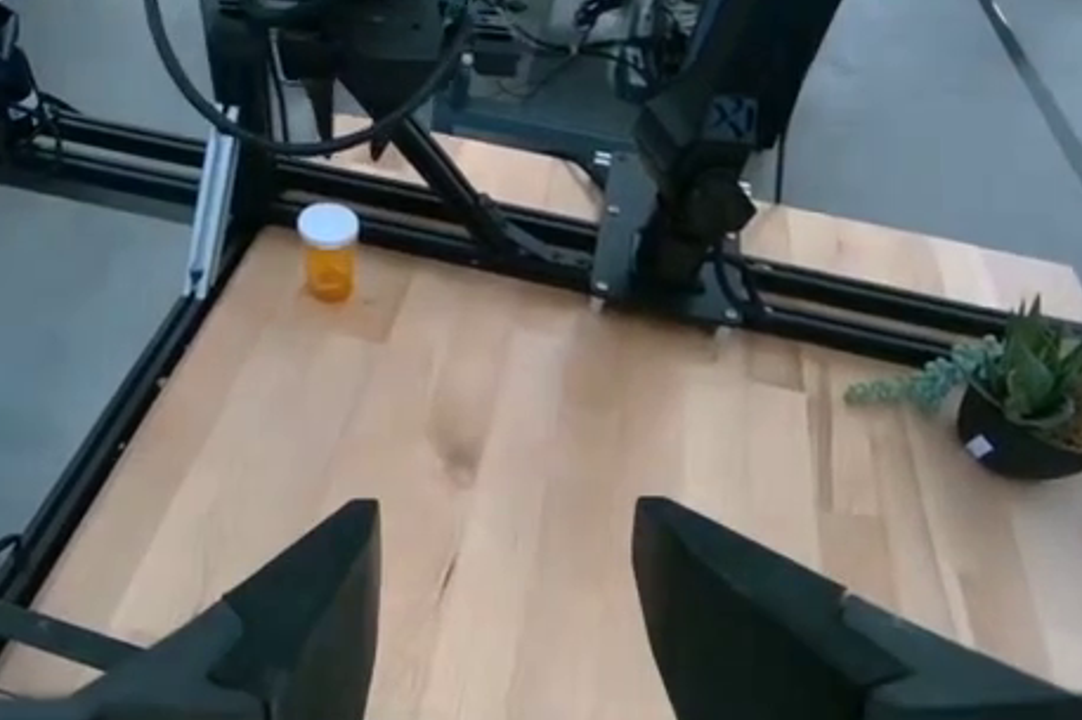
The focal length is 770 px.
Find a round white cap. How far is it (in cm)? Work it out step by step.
Location: (324, 223)
Edges: (298, 226), (357, 226)
Apparent size = 357 - 298 = 59 px
Real size ≈ 4.5 cm
Distance from the camera = focal length × real size / apparent size = 770 × 4.5 / 59 = 58.7 cm
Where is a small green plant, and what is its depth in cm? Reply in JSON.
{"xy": [1054, 378], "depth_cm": 50.2}
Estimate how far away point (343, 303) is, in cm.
63.3
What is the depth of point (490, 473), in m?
0.538
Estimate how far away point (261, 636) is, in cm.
6.7
